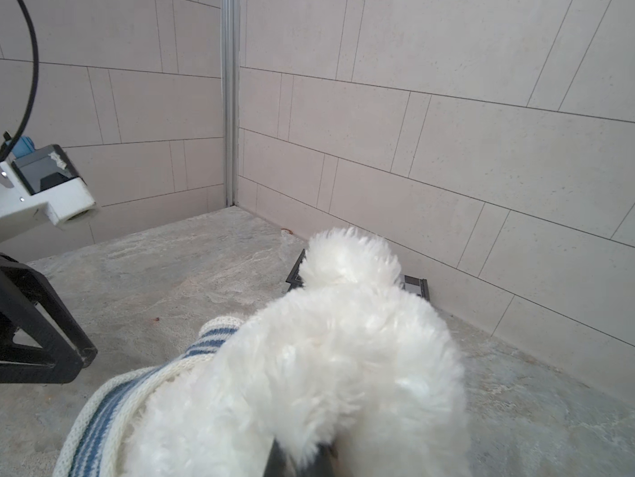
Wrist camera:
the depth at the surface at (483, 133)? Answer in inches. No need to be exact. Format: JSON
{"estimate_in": 21}
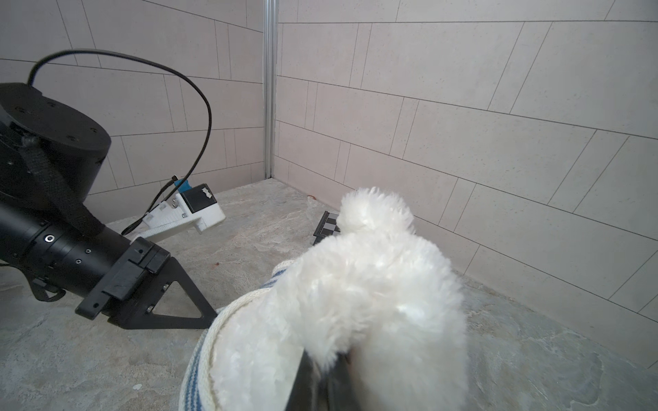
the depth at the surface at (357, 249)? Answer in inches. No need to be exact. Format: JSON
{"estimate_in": 4}
